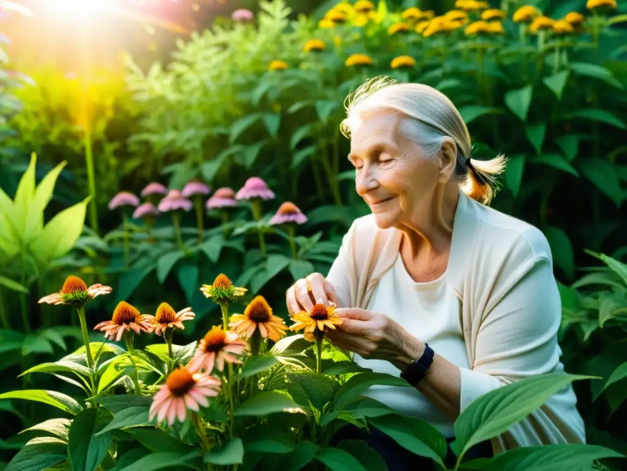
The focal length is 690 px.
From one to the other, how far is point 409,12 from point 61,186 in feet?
6.54

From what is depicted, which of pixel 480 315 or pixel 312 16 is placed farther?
pixel 312 16

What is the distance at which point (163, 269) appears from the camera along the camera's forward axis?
2707 millimetres

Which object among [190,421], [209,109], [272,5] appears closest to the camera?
[190,421]

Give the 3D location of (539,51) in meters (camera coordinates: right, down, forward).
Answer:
(0.96, -0.78, 2.94)

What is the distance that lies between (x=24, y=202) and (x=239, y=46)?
1633mm

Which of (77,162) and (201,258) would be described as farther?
(77,162)

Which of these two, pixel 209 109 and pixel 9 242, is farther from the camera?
pixel 209 109

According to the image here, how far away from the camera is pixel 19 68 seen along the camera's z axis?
3.81 metres

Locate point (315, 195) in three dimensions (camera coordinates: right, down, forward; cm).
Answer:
(1, -20, 338)

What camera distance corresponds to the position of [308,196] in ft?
11.4

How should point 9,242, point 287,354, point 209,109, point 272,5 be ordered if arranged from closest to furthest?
point 287,354 < point 9,242 < point 209,109 < point 272,5

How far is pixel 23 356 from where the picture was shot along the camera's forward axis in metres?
2.41

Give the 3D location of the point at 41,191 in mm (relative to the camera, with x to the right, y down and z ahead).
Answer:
(-1002, -161, 2537)

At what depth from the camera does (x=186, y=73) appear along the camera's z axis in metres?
3.78

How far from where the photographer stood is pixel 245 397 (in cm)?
134

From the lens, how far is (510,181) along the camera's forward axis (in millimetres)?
2676

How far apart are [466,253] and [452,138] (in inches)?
11.5

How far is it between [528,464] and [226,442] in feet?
1.75

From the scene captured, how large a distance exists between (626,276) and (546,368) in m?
0.58

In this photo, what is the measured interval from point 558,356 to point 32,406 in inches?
71.2

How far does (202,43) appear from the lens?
3895mm

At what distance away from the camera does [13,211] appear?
2.51 meters
